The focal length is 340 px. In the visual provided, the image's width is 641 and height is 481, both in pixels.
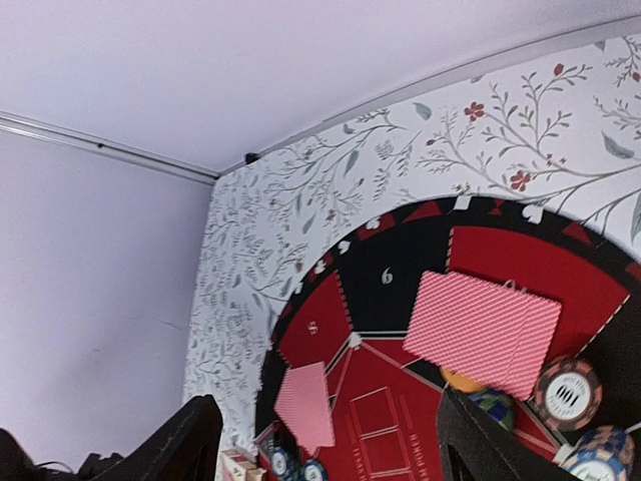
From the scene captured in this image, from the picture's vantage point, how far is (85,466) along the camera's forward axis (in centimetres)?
24.4

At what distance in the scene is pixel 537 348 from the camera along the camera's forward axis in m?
0.172

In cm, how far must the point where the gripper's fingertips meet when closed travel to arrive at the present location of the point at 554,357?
15.5

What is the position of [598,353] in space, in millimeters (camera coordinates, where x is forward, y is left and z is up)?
(143, -157, -65)

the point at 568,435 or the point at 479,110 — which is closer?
the point at 568,435

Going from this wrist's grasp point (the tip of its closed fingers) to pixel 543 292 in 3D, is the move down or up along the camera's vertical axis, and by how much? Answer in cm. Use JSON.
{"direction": "up", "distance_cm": 1.9}

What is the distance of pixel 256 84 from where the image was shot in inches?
14.65

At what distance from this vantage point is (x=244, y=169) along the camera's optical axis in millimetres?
601

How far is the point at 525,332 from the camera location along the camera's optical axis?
0.180 metres

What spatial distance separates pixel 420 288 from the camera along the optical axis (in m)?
0.257

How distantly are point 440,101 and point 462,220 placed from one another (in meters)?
0.115

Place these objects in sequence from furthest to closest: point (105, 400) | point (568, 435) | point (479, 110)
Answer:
point (105, 400) → point (479, 110) → point (568, 435)

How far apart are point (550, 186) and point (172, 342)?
2.548 ft

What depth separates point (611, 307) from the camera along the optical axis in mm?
143

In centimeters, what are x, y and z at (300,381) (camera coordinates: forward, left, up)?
(34.8, 2.3, -15.4)

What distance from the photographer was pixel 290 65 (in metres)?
0.323

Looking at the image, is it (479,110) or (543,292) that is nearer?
(543,292)

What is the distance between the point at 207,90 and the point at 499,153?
0.349 meters

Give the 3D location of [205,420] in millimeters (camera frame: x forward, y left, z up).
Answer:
(87, 34, -53)

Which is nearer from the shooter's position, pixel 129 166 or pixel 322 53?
pixel 322 53

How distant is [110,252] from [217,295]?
0.930ft

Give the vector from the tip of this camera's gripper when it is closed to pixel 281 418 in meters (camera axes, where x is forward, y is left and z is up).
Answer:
(0.268, 0.049, -0.158)

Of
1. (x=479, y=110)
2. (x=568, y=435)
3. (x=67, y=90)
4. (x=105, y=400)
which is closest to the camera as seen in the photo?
(x=568, y=435)

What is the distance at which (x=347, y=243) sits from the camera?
1.110ft

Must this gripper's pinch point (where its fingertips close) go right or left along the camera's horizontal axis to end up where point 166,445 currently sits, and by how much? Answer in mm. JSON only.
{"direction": "left", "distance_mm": 37}

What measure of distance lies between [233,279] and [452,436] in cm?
49.6

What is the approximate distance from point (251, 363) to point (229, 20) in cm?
41.4
